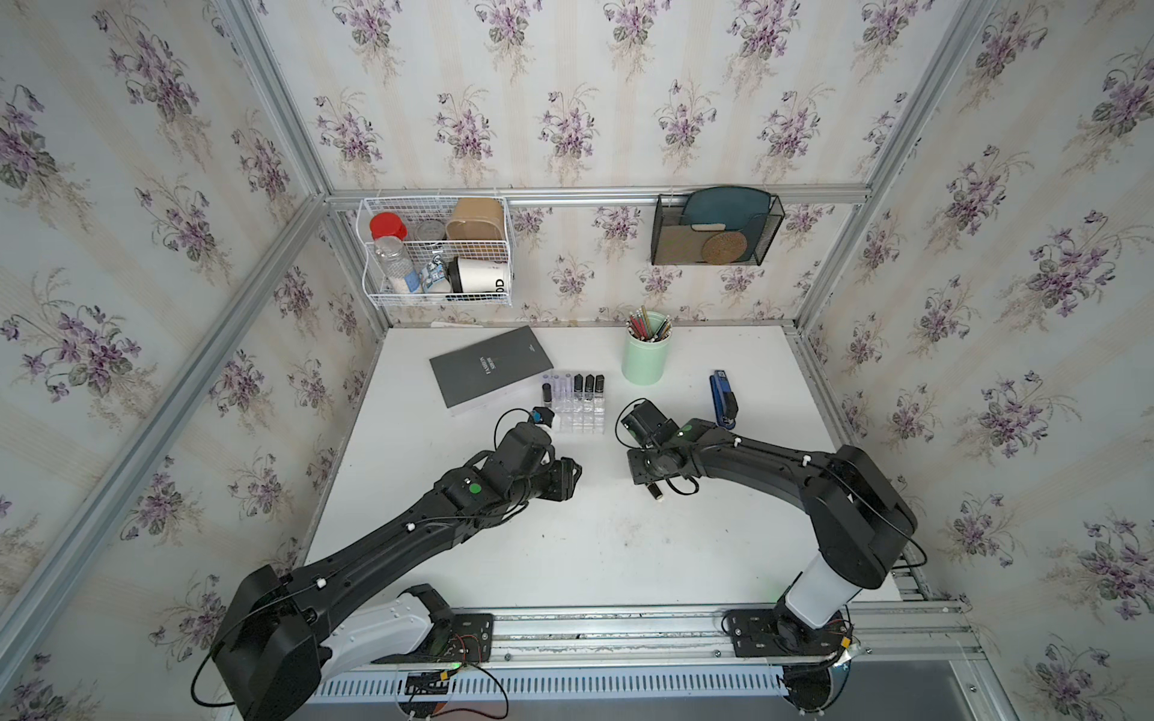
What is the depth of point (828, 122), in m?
0.877
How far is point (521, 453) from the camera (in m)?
0.591
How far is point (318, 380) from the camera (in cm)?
96.8
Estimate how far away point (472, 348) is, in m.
1.138
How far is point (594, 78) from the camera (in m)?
0.826
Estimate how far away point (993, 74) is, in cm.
72.2
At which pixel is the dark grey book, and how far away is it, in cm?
(466, 373), 107.9 cm
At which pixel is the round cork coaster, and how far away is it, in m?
(719, 249), 0.994 m
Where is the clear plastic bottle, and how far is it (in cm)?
(396, 268), 92.9 cm
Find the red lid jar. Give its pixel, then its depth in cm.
(381, 223), 93.0 cm
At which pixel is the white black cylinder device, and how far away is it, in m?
(466, 274), 0.936 m
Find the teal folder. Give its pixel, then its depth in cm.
(733, 208), 94.4 cm
